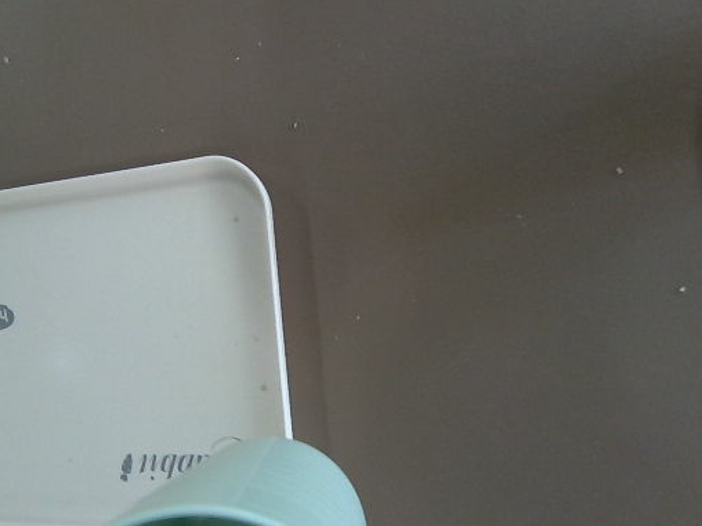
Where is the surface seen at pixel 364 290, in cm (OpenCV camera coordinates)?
(0.7, 1.5, 33.9)

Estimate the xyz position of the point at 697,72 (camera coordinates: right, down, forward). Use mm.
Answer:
(156, -86, 295)

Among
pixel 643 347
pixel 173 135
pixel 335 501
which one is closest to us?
pixel 335 501

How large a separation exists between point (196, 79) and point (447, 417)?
234 millimetres

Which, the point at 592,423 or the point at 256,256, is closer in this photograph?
the point at 592,423

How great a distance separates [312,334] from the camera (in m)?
0.347

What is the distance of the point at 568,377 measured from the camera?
31.1cm

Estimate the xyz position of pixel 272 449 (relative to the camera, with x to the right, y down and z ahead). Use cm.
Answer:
(-2.5, 5.9, 20.3)

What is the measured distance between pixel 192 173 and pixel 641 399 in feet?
0.851

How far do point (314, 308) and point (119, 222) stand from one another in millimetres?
133

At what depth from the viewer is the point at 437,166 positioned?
0.328 m

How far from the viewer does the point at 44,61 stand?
397 mm

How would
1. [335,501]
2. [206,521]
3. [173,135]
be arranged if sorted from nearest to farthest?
[335,501] < [206,521] < [173,135]

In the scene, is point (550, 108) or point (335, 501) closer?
point (335, 501)

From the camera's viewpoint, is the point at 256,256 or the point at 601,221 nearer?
the point at 601,221

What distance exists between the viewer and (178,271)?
368 millimetres

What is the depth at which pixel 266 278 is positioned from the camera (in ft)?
1.156

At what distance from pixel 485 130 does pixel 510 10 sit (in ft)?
0.196

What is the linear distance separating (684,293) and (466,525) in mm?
152

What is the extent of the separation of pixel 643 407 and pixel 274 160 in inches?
8.74

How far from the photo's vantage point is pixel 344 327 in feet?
1.121

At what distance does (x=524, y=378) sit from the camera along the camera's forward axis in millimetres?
316

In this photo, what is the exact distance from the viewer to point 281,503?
159 millimetres
